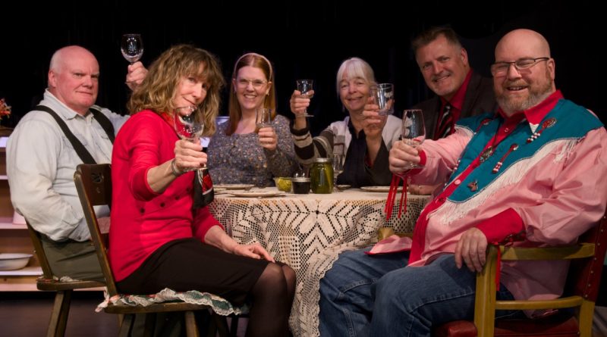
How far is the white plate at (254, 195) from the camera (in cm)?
306.6
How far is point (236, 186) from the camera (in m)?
3.396
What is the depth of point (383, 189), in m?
3.340
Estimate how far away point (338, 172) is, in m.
3.590
